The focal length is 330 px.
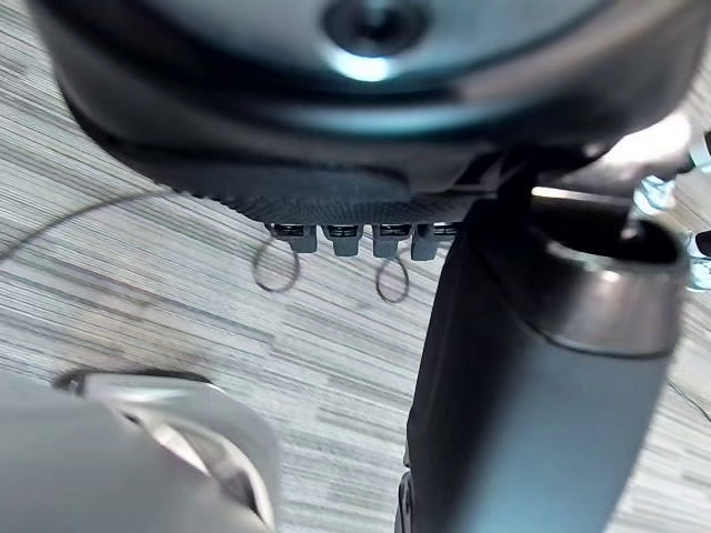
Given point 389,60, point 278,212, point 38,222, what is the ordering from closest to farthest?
point 389,60 < point 278,212 < point 38,222

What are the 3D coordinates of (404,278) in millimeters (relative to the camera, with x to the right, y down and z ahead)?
(80, -13, 745)

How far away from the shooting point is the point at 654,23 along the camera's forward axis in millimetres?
38

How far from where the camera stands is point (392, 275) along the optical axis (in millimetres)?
735

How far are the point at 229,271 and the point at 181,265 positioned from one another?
7.9 cm

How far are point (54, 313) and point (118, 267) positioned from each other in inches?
4.68

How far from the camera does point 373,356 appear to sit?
0.71m

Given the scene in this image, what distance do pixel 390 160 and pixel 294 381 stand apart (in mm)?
654

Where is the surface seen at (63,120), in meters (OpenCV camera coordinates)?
(-0.507, -0.272, 0.539)

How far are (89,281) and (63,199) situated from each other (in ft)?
0.46

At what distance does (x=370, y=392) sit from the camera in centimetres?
71.1

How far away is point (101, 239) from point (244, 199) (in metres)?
0.64

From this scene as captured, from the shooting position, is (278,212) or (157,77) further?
(278,212)

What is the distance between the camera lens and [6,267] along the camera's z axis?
20.19 inches

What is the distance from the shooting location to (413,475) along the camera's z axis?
76 millimetres

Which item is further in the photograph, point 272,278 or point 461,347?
point 272,278

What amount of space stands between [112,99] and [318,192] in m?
0.04

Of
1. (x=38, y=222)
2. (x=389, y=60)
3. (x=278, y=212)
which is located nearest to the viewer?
(x=389, y=60)

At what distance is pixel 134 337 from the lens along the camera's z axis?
56.3cm

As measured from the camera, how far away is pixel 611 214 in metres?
0.05

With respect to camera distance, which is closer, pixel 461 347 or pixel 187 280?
pixel 461 347

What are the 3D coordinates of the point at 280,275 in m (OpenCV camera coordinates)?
(-0.174, -0.016, 0.647)

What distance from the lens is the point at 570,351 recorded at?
0.05 m
